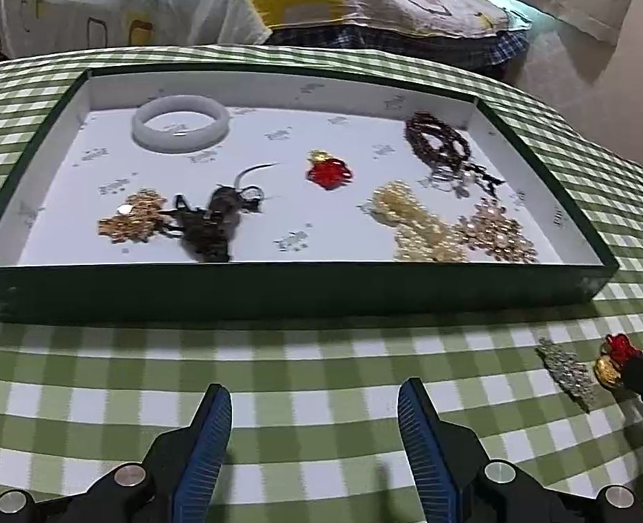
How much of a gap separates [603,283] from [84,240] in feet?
0.959

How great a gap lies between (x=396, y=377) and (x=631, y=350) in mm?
144

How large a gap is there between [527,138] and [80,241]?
41.8 cm

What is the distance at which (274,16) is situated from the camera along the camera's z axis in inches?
21.10

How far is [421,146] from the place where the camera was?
305 millimetres

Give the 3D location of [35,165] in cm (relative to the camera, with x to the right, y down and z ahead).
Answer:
(-15.8, -5.6, 19.0)

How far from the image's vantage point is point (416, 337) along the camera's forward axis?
0.187 meters

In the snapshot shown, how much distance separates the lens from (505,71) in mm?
1564

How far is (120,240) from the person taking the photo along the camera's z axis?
0.630 feet

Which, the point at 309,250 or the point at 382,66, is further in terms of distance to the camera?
the point at 382,66

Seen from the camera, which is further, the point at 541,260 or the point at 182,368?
the point at 541,260

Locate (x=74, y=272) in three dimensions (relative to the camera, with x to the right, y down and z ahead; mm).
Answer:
(-89, 3, 134)

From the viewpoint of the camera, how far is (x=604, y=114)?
54.23 inches

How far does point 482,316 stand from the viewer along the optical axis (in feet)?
0.671

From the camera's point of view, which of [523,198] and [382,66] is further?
[382,66]

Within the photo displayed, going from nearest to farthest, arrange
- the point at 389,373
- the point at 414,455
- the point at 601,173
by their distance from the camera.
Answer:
the point at 414,455, the point at 389,373, the point at 601,173

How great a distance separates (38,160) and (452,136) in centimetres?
28.4

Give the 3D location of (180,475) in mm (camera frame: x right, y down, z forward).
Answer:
(-29, 43, 75)

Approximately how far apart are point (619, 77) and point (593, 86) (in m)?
0.128

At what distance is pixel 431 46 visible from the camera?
936 millimetres

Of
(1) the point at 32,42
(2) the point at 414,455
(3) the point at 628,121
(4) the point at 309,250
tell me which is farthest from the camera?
(3) the point at 628,121

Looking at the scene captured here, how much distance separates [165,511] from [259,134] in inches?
10.17

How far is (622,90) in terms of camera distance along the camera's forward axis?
1275mm
